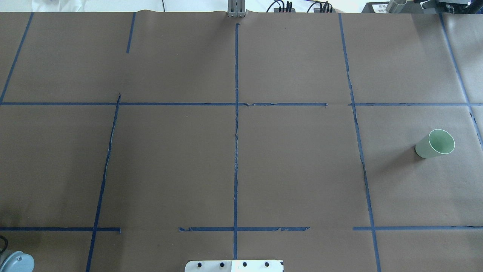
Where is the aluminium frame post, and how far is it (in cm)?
(236, 8), 98.9 cm
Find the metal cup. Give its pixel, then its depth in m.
(395, 6), 1.068 m
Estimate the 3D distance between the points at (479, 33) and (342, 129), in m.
0.716
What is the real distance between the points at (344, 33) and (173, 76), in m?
0.673
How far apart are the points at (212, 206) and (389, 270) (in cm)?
52.4
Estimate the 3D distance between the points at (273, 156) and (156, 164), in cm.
37.0
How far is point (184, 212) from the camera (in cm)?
77.2
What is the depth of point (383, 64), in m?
0.963
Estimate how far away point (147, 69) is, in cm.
94.0
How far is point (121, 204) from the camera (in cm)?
77.6
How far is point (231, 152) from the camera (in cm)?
84.0
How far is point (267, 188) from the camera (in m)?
0.798
